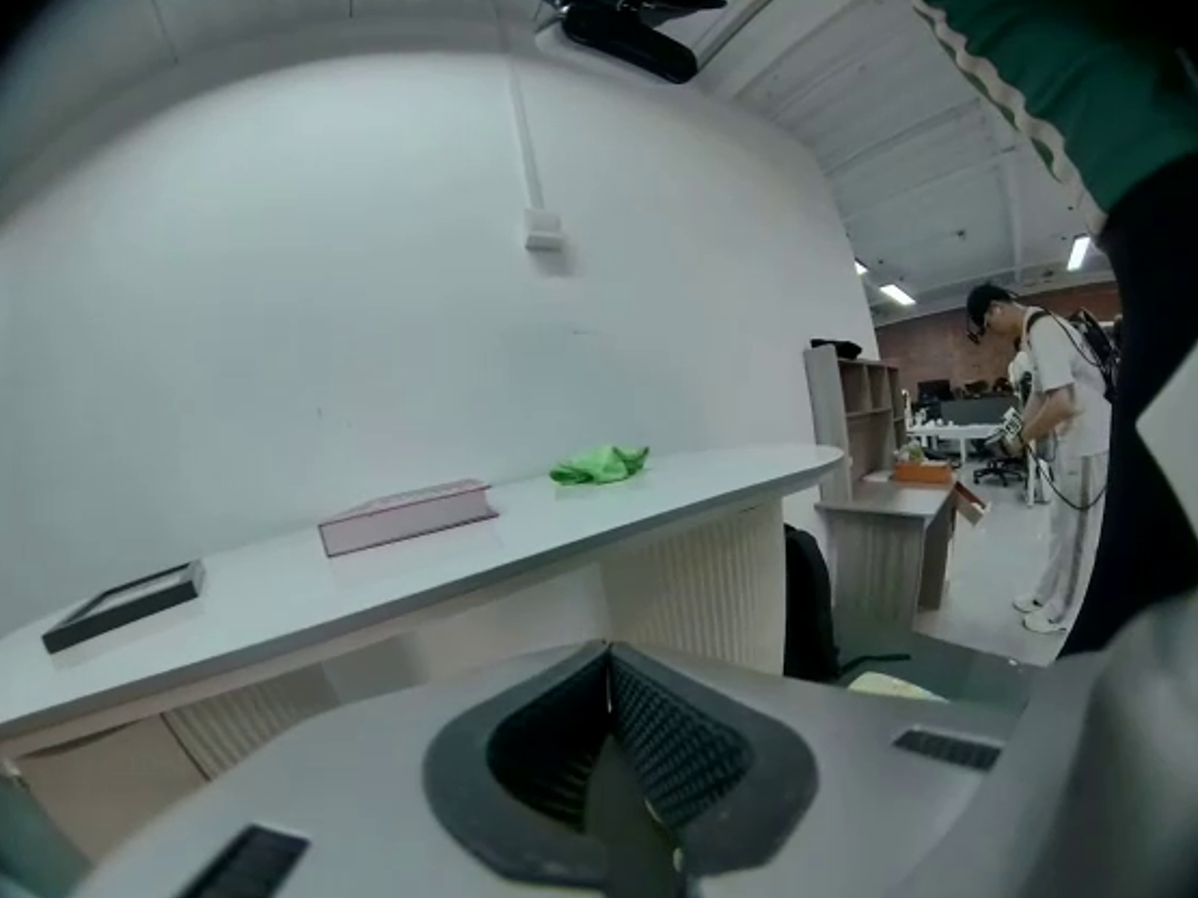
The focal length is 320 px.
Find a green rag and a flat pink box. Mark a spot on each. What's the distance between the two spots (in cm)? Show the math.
Green rag: pixel (603, 460), depth ≈ 40.8 cm
Flat pink box: pixel (406, 519), depth ≈ 25.9 cm
Gap in the image plane ≈ 18.3 cm
Depth gap = 40.8 - 25.9 = 14.9 cm
Distance = √(gap in the image plane² + depth gap²) = √(18.3² + 14.9²) = 23.6 cm
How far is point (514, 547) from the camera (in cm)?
19.4
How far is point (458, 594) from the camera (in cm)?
15.8
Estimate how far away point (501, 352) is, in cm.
62.8
